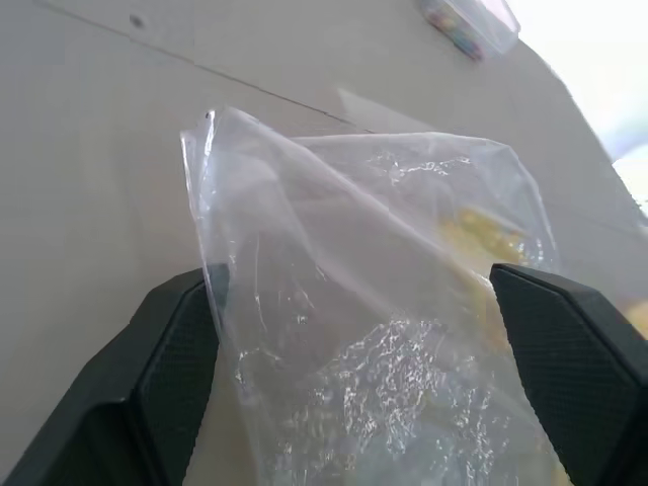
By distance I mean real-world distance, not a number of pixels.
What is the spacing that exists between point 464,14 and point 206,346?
430 mm

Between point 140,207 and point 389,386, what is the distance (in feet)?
0.285

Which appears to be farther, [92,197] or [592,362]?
[92,197]

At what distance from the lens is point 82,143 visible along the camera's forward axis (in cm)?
11.5

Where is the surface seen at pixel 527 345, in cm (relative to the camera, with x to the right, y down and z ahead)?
(4.2, 2.1, 8.3)

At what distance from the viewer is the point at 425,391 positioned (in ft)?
0.384

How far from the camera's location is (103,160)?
115 millimetres

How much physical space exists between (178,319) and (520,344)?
0.069m

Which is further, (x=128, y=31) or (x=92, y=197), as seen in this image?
(x=128, y=31)

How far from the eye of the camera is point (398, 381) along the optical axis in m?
0.115

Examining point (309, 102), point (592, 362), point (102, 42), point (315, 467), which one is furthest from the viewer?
point (309, 102)

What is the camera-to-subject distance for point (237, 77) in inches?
6.84

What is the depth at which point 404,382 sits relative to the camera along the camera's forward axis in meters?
0.116

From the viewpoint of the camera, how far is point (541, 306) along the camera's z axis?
81mm

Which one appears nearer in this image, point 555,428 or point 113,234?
point 555,428

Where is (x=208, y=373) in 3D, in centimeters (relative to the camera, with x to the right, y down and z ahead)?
(-2.4, 2.6, 8.2)

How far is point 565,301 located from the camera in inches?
2.90

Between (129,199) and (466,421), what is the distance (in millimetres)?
118

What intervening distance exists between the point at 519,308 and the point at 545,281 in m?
0.010

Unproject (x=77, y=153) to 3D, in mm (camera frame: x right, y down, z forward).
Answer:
(-70, -26, 113)

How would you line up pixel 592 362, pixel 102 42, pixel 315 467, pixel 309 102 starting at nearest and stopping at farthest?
pixel 592 362, pixel 315 467, pixel 102 42, pixel 309 102

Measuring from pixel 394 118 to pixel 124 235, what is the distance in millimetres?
172

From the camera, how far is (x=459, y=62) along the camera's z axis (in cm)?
39.7
